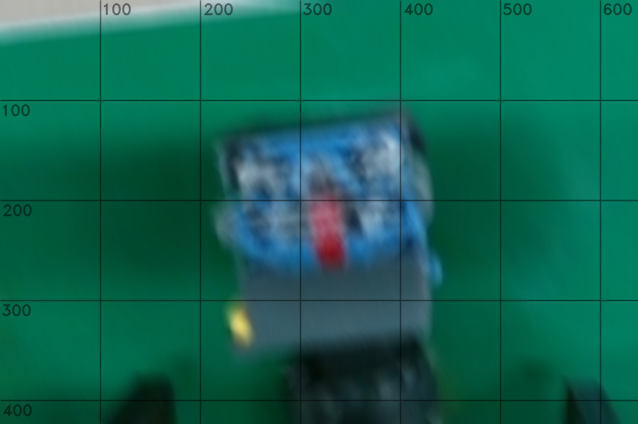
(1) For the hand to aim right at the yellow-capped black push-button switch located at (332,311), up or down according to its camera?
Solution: up
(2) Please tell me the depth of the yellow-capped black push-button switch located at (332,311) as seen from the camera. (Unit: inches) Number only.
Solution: 5.3
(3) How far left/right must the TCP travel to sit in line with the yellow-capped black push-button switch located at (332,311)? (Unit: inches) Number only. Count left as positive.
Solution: 0.2
